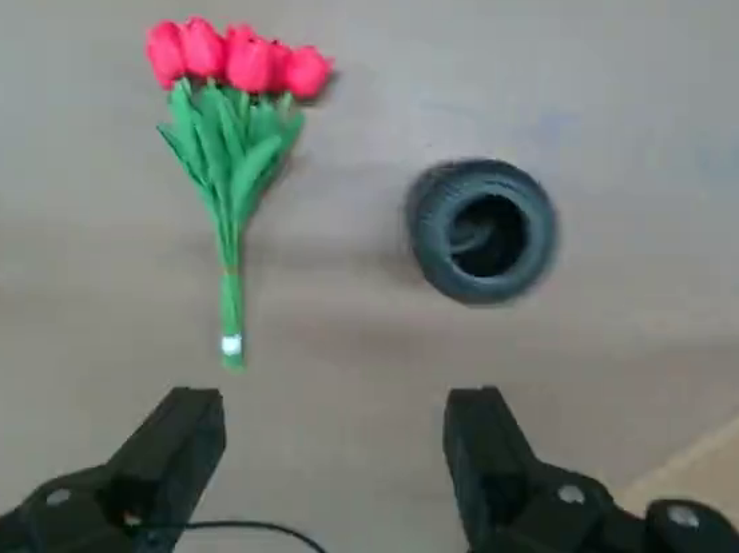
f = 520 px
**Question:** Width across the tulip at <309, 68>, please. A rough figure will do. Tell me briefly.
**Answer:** I'd say 4 centimetres.

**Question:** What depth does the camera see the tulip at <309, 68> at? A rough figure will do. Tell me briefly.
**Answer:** Depth: 44 centimetres.

